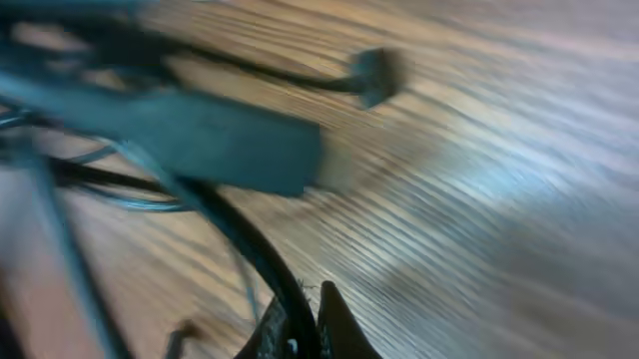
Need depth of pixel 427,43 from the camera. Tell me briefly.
From the lens, pixel 427,43 is about 15.3 centimeters away.
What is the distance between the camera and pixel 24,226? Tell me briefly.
Pixel 24,226 lies at roughly 34.8 centimeters from the camera.
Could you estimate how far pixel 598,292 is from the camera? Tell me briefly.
From the lens, pixel 598,292 is about 11.1 centimeters away.
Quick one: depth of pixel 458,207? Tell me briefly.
Measured from the camera, pixel 458,207 is 13.6 centimeters away.
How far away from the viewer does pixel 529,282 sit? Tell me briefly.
Seen from the camera, pixel 529,282 lies at a depth of 12.0 centimeters.
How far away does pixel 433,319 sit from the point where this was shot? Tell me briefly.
The z-distance from the camera to pixel 433,319 is 13.5 centimeters.
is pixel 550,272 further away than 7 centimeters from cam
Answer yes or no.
yes
